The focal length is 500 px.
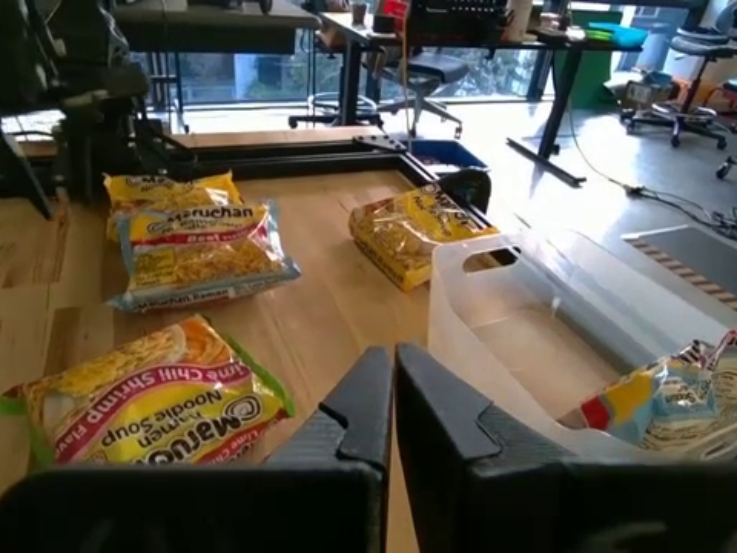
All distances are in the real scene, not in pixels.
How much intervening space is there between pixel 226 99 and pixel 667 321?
3.445 m

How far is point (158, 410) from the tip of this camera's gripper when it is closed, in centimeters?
21.7

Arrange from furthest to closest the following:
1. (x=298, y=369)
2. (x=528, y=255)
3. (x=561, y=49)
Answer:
(x=561, y=49)
(x=528, y=255)
(x=298, y=369)

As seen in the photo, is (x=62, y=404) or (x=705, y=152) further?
(x=705, y=152)

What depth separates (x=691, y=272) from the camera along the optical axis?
7.284 feet

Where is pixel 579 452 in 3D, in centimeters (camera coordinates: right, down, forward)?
(10.6, 8.9, 25.5)

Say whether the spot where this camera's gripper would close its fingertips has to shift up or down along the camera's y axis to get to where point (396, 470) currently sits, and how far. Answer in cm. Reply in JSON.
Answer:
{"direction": "down", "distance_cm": 9.8}

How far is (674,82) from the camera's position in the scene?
4141 mm

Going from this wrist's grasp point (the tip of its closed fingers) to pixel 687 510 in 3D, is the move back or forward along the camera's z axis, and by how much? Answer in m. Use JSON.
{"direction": "back", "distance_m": 0.073}

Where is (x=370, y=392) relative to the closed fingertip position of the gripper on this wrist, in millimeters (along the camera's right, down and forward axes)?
(-5, -1, -31)

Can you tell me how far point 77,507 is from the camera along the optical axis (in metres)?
0.035

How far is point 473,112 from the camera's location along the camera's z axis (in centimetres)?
400.9

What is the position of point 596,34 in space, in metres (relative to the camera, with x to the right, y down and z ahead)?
(1.171, -1.247, 2.608)

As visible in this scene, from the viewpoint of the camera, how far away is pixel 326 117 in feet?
10.539

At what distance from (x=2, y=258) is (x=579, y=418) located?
0.481 m

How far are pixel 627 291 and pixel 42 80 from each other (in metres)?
0.435

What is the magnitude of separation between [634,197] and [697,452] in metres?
3.017

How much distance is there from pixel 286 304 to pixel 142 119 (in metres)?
0.332

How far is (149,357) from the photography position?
0.997 ft

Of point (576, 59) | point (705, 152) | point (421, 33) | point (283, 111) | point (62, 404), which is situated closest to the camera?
point (62, 404)

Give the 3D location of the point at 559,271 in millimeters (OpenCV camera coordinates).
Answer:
(160, -5, 425)

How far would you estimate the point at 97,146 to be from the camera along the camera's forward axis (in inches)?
21.19

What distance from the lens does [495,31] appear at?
222.8 cm

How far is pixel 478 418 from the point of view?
0.070 meters

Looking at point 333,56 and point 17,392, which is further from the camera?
point 333,56

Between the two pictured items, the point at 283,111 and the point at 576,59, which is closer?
the point at 576,59

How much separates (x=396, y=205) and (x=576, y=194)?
2645 millimetres
